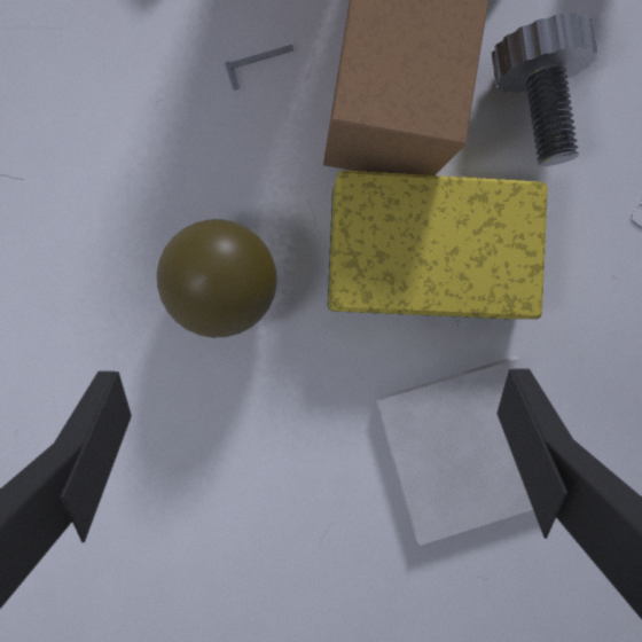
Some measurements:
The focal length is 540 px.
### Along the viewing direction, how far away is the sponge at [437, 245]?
260 millimeters.

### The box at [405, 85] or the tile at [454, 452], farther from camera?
The tile.

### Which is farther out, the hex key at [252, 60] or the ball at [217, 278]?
The hex key.

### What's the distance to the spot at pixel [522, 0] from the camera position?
294 millimeters.

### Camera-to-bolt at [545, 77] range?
263 millimeters.

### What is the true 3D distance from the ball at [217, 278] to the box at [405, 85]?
113 millimeters.

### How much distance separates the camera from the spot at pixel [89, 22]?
281 millimeters.

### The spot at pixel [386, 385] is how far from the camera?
291 millimeters.

